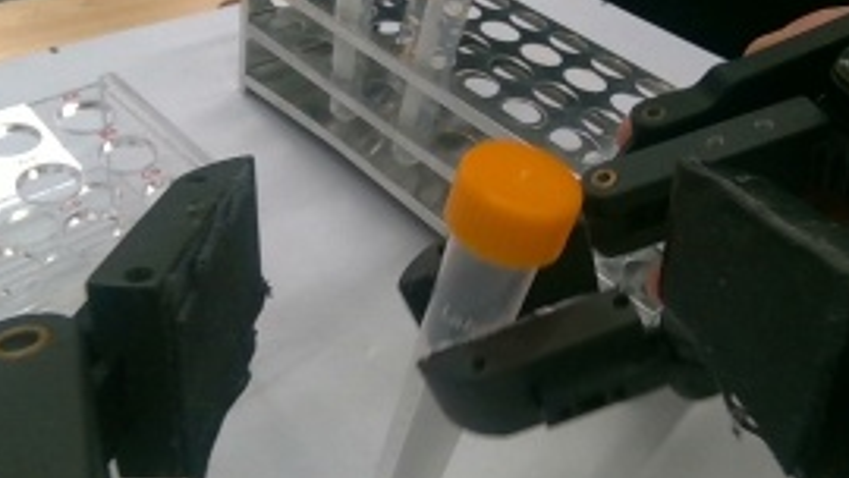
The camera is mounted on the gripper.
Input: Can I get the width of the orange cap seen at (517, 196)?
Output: approximately 1.9 centimetres
